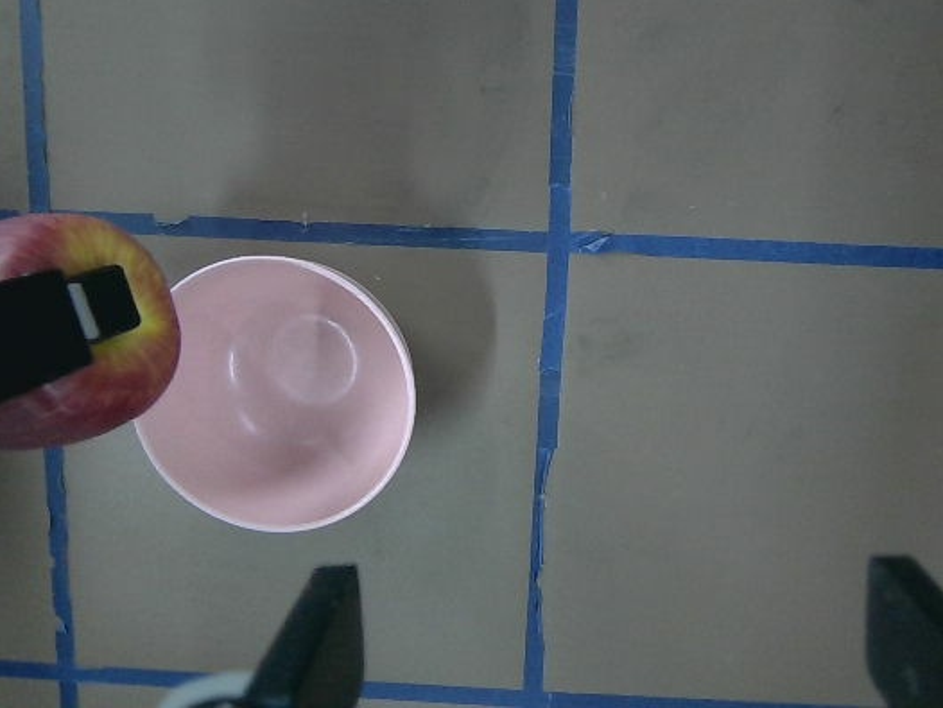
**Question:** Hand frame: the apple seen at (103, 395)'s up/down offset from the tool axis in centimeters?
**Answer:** 1.2 up

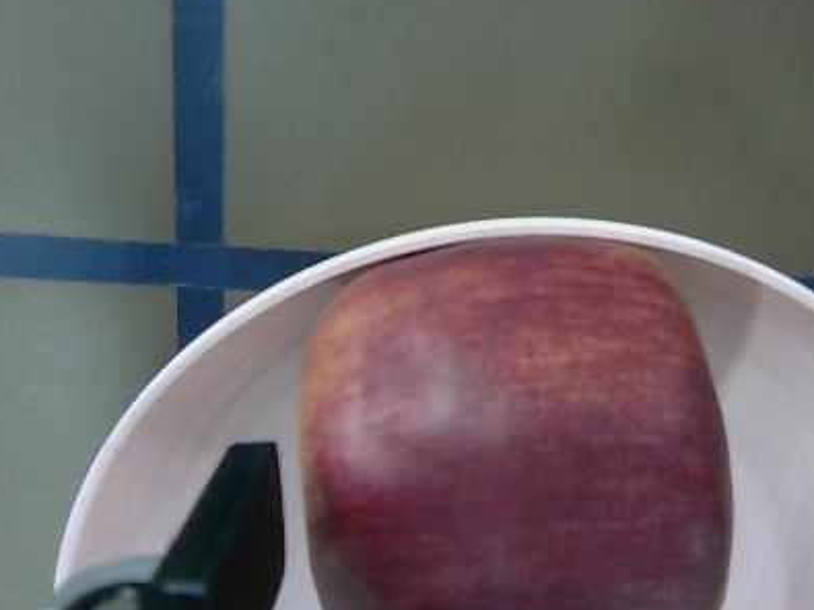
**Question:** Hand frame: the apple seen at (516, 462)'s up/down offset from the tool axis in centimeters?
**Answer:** 1.1 up

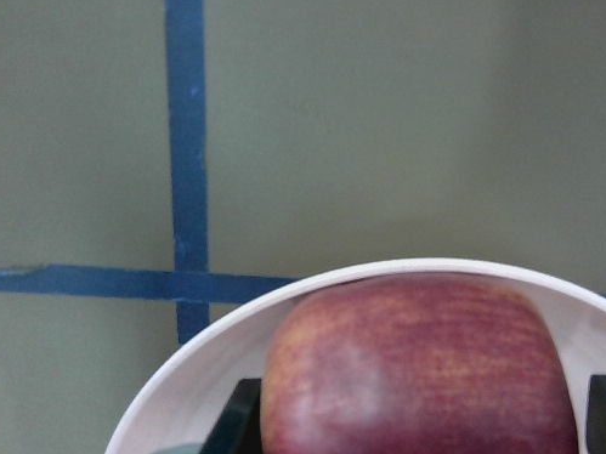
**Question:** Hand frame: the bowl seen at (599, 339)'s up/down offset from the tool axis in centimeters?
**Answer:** 1.3 up

